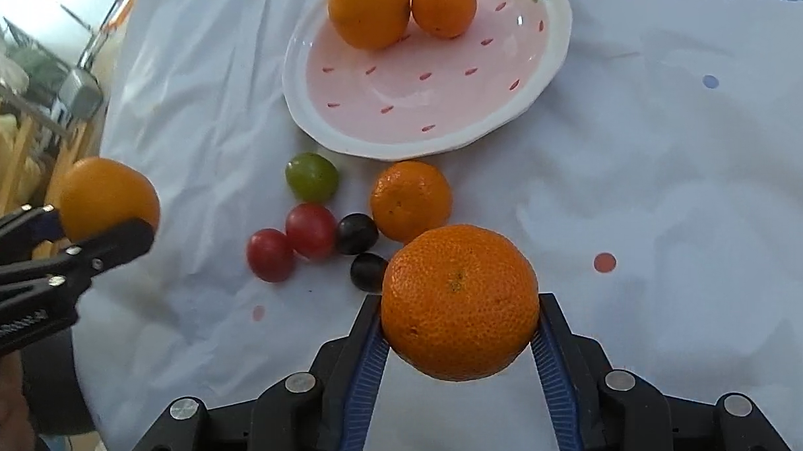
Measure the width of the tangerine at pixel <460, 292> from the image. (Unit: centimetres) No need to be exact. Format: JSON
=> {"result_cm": 4}
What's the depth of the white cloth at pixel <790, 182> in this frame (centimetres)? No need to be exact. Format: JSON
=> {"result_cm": 18}
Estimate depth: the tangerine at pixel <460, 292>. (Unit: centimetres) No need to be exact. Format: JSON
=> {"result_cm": 10}
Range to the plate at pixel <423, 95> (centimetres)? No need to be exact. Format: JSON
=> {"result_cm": 26}
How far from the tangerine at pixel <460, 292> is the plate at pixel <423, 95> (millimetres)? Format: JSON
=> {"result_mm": 184}
